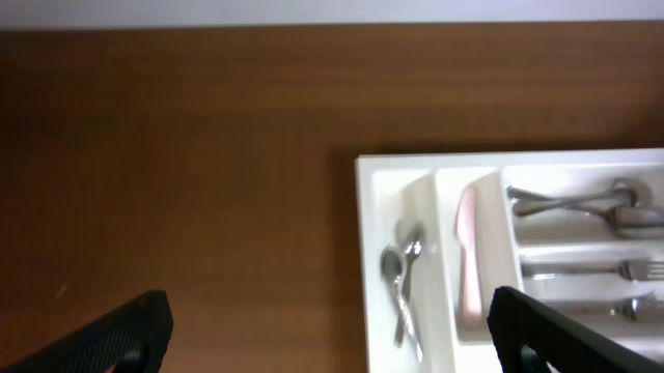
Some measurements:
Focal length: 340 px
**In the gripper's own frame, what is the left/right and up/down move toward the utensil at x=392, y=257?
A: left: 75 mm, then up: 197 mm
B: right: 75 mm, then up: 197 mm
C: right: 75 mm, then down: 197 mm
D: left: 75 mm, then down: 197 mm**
C

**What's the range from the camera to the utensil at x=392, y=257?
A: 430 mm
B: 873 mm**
A

